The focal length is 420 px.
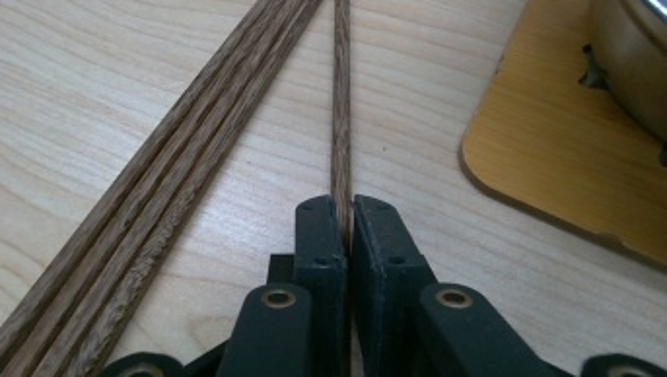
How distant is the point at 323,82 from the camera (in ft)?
0.455

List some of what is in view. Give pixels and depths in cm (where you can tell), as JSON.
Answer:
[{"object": "metal bowl", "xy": [664, 59]}, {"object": "wooden coaster", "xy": [566, 175], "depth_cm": 12.2}]

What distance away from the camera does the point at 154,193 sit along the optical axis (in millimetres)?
117

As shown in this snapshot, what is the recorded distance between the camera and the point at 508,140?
127mm

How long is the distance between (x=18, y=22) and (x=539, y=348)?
0.651 feet

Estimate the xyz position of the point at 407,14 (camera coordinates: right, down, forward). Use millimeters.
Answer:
(26, -61, 152)

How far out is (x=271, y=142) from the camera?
12.9cm

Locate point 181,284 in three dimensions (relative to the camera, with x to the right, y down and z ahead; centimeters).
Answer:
(-4.1, 2.6, 10.9)

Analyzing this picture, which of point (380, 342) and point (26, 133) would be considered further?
point (26, 133)

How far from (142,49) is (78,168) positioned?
4.8cm

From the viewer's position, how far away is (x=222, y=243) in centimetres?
11.5

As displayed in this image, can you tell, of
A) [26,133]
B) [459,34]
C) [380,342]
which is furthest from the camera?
[459,34]

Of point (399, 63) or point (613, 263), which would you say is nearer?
point (613, 263)

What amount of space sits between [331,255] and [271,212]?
0.045 m

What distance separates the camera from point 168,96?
0.135 meters

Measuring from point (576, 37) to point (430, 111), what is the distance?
56mm

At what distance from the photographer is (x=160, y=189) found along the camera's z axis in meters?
0.116

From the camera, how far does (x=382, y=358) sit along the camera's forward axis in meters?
0.077
